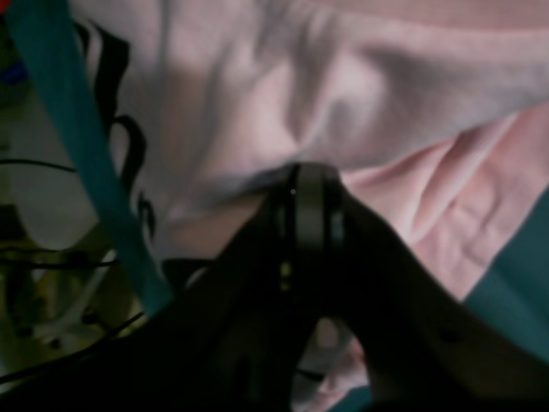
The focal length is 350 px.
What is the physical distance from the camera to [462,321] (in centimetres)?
5.6

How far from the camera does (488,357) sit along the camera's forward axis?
49mm

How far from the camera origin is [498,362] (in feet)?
0.158

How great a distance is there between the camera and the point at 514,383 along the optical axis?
4.4 cm
